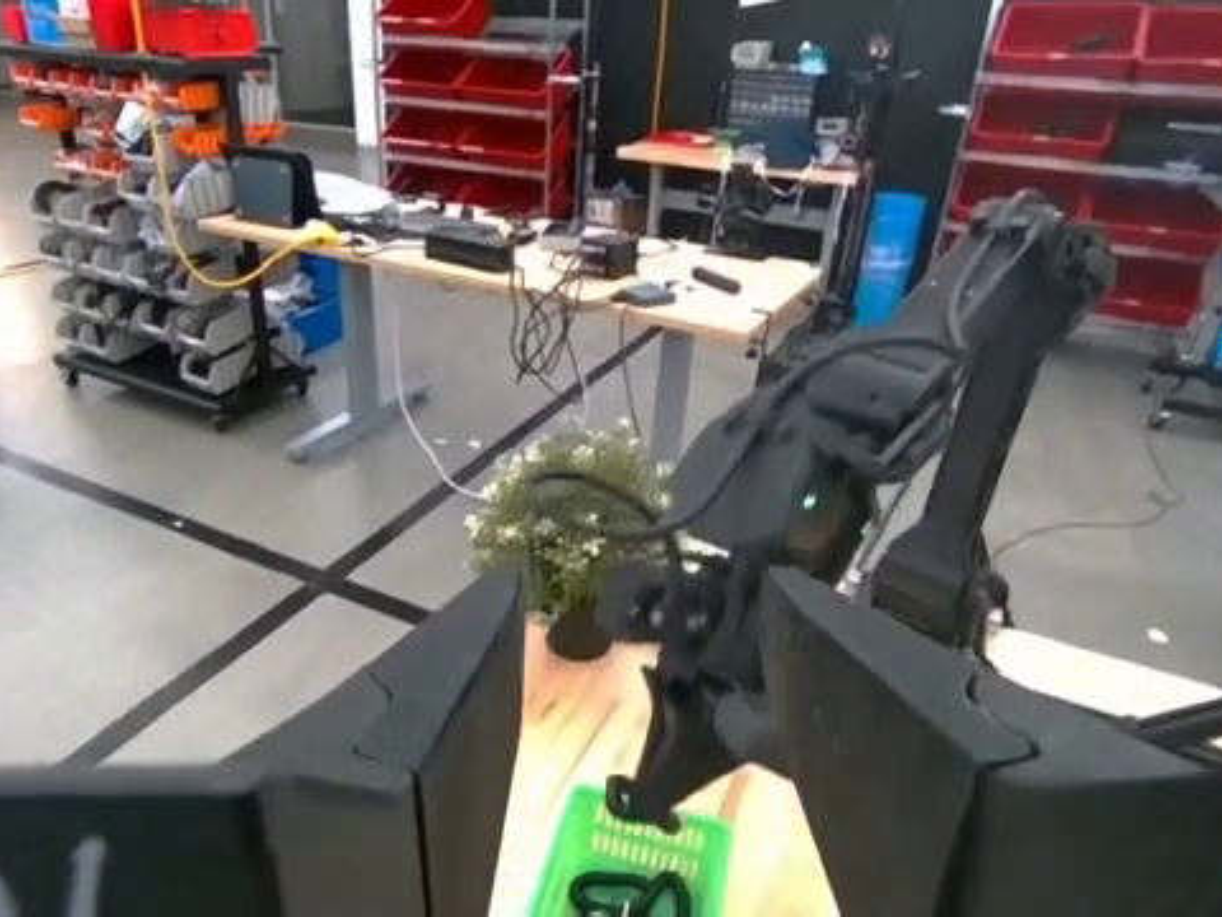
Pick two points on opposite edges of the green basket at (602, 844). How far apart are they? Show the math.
Real size ~ 12.1 cm
Edges: (551, 850), (729, 850)
Size in pixels = 729 - 551 = 178 px
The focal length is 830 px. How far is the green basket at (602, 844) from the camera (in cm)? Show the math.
Distance from the camera = focal length * real size / size in pixels = 830 * 12.1 / 178 = 56.4 cm
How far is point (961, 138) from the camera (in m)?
4.245
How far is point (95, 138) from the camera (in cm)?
285.0
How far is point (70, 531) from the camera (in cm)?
244.0
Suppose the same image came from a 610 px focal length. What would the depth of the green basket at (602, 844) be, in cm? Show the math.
Distance from the camera = focal length * real size / size in pixels = 610 * 12.1 / 178 = 41.5 cm
